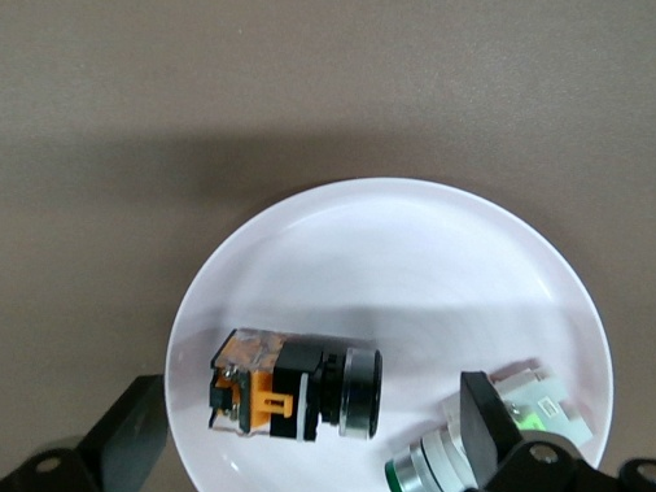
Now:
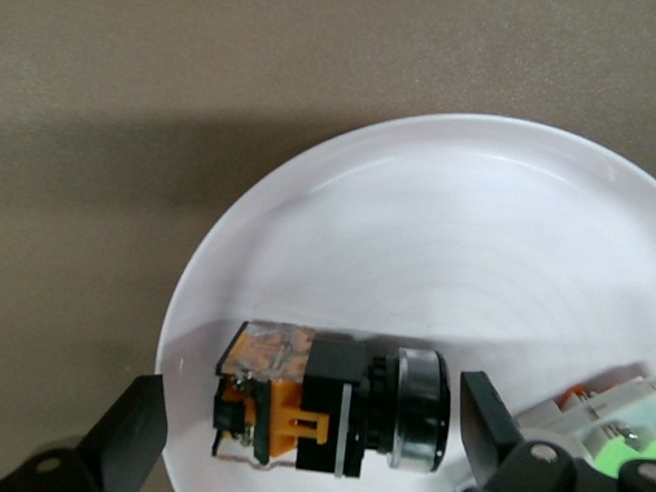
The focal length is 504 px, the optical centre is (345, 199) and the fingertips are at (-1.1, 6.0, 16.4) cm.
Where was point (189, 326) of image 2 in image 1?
[191, 332]
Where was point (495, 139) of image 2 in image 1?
[424, 195]
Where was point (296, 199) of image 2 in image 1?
[273, 236]
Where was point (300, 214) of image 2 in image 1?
[277, 246]
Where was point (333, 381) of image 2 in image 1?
[295, 371]
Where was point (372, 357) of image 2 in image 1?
[327, 354]
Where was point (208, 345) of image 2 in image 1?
[205, 346]
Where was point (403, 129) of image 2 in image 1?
[355, 186]
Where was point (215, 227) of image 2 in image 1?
[211, 257]
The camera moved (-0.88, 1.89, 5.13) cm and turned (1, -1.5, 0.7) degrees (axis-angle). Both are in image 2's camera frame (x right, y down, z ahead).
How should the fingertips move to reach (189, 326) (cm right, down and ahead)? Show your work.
Same point in image 1: (191, 332)
Lens distortion: small
With the camera's turn undone = (191, 332) rotated by (-1, 1.5, -0.7) degrees = (206, 342)
Disparity in x = 206 - 189 = 17 px
Pixels from centre = 206 - 345 = -139 px
Depth = (focal length × move right - pixels from centre × move ahead) / disparity = (504 × (-0.88) - (-139) × 5.13) / 17 = (-443.52 - (-713.07)) / 17 = 269.55 / 17 = 15.9 cm
Right of the camera = (x - centre x) × depth / focal length = (189 - 345) × 15.9 / 504 = -4.9 cm
Down from the camera = (y - centre y) × depth / focal length = (326 - 199) × 15.9 / 504 = 4.0 cm
Offset = (right, down, depth) - fingertips = (-4.9, 4.0, 15.9) - (-1.1, 6.0, 16.4) = (-3.8, -2.0, -0.5) cm
Between the fingers? no
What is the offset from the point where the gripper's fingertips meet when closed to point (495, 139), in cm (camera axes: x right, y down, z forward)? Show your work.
Same point in image 1: (424, 195)
Lens distortion: small
With the camera's turn undone = (424, 195) rotated by (-1, 1.5, -0.7) degrees = (438, 203)
Disparity in y = 203 - 139 = 64 px
Pixels from centre = 203 - 199 = 4 px
Depth = (focal length × move down - pixels from centre × move ahead) / disparity = (504 × 1.89 - 4 × 5.13) / 64 = (952.56 - 20.52) / 64 = 932.04 / 64 = 14.6 cm
Right of the camera = (x - centre x) × depth / focal length = (495 - 345) × 14.6 / 504 = 4.3 cm
Down from the camera = (y - centre y) × depth / focal length = (139 - 199) × 14.6 / 504 = -1.7 cm
Offset = (right, down, depth) - fingertips = (4.3, -1.7, 14.6) - (-1.1, 6.0, 16.4) = (5.4, -7.7, -1.8) cm
Between the fingers? no
